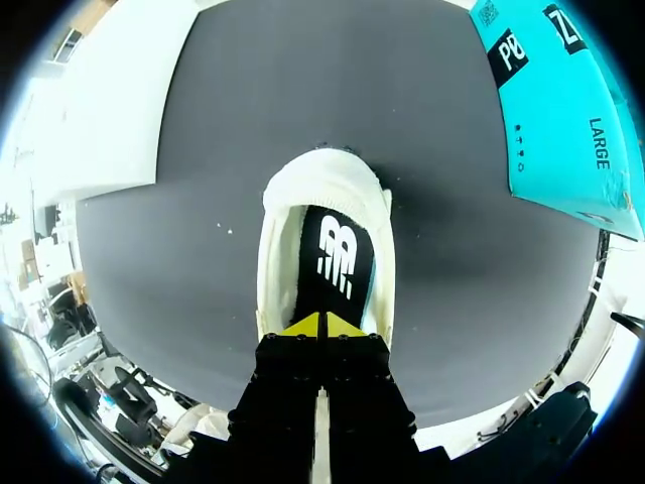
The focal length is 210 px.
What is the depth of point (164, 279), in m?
0.22
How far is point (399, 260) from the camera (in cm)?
18.7
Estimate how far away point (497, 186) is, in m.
0.16
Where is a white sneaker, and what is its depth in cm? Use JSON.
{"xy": [326, 257], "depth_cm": 15.5}
